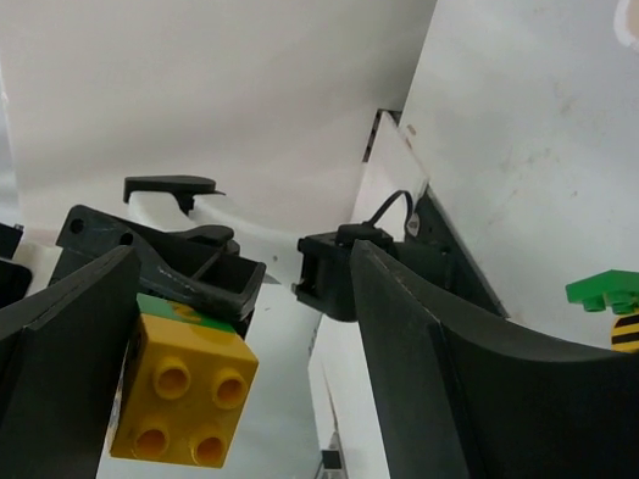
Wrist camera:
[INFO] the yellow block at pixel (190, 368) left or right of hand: left
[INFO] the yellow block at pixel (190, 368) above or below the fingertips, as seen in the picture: below
